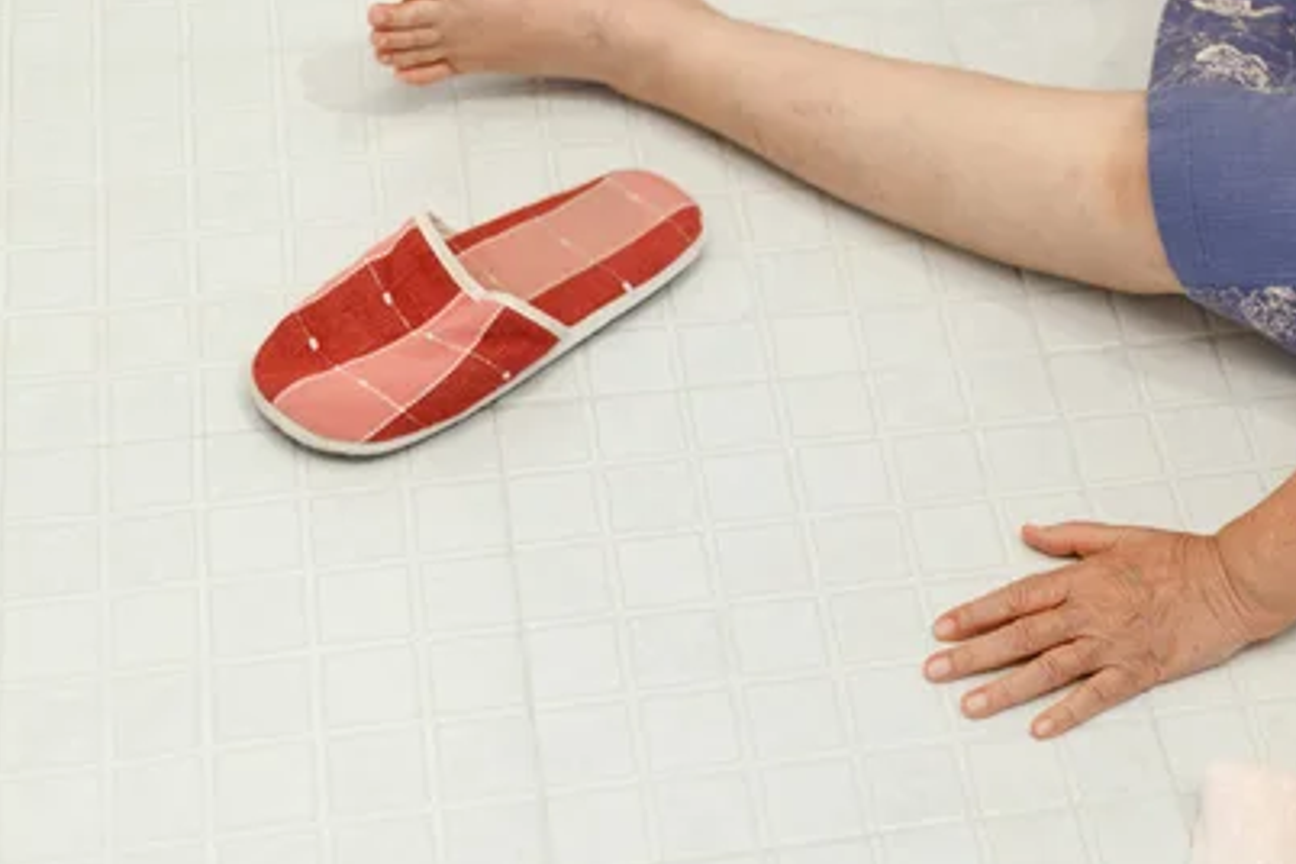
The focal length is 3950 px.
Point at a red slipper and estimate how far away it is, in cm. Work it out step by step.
Position in the image: (469, 314)
Endpoints: (262, 411), (697, 204)
Span in the image = √((697 - 262)² + (411 - 204)²) = 482 px
Real span ≈ 26.0 cm
Depth = focal length · real span / span in the image = 3950 · 26.0 / 482 = 213.1 cm
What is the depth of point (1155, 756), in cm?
203.9
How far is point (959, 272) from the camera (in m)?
2.23
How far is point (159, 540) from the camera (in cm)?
206.4
